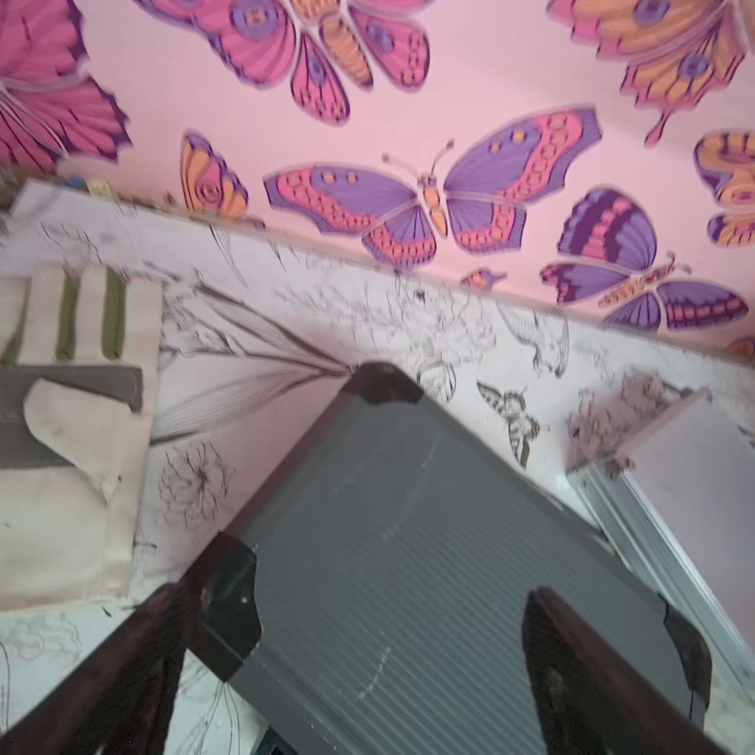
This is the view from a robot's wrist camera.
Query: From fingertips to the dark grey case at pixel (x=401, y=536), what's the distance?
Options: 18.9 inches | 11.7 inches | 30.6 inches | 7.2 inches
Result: 7.2 inches
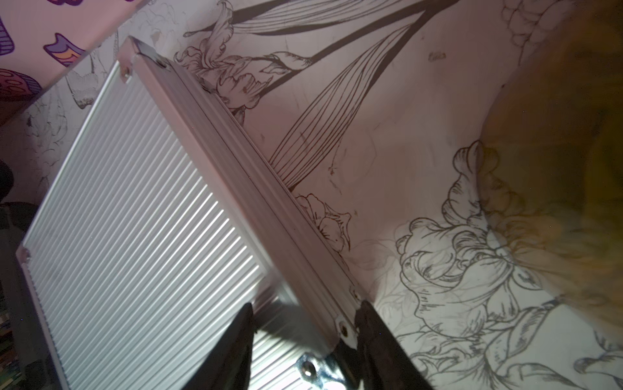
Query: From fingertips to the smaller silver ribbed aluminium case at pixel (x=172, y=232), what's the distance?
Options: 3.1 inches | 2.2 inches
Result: 3.1 inches
